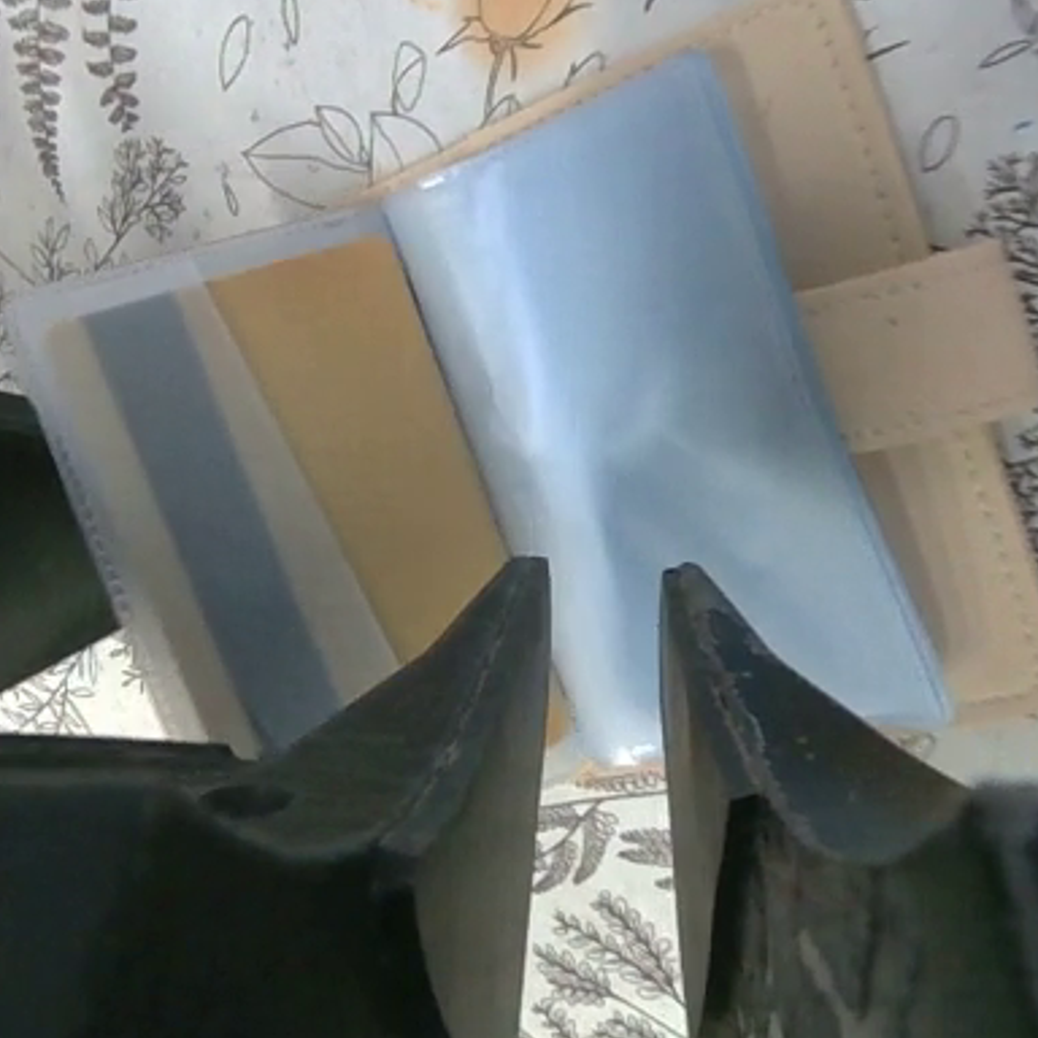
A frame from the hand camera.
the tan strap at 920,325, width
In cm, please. About 2.7 centimetres
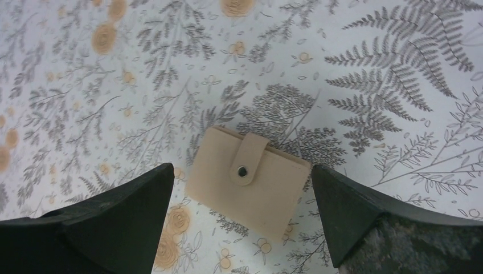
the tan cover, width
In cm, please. About 10.4 centimetres
